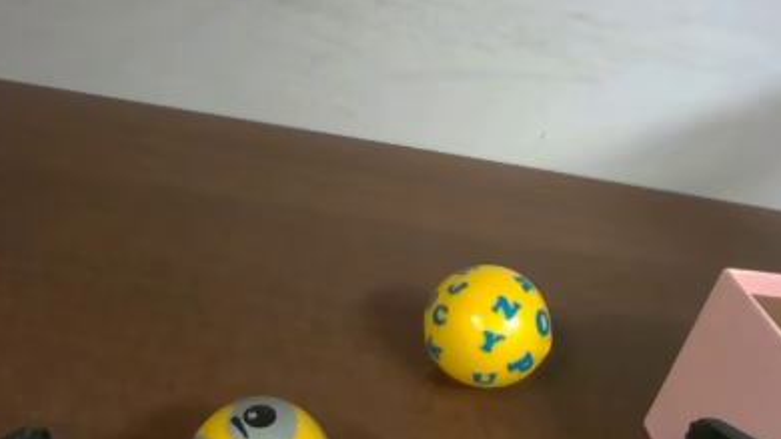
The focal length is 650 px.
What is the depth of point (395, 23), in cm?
56.9
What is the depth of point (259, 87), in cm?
60.3
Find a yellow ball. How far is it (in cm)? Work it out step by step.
Pixel: (487, 319)
Edges: (425, 333), (550, 319)
Apparent size = √((550 − 425)² + (333 − 319)²) = 126 px
True size ≈ 6.4 cm
Depth = focal length × true size ÷ apparent size = 650 × 6.4 ÷ 126 = 33.0 cm
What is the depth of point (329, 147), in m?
0.59
